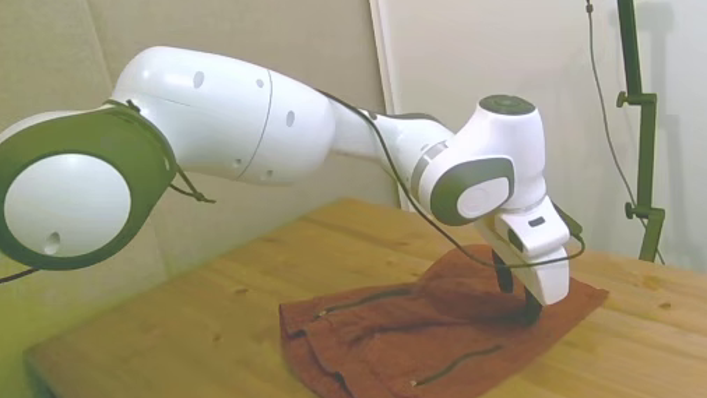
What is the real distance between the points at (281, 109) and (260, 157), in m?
0.04
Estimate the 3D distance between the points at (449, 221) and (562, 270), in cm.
16.4
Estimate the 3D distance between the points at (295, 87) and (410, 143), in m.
0.21
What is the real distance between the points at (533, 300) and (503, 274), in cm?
9.0
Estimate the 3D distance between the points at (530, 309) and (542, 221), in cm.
15.6
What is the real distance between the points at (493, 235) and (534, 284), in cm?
10.7
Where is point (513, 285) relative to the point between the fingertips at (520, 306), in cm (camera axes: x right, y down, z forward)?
-0.6, -2.5, 2.5
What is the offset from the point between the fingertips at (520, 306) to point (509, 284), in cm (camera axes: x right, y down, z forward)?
-1.4, -2.8, 2.1
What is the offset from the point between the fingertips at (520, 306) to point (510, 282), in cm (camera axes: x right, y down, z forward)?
-1.2, -3.0, 2.0
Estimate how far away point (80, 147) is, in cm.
35.5
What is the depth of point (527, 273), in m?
0.71
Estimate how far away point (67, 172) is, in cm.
34.6
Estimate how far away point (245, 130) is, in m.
0.46
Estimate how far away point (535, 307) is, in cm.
76.1
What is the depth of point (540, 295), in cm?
69.5
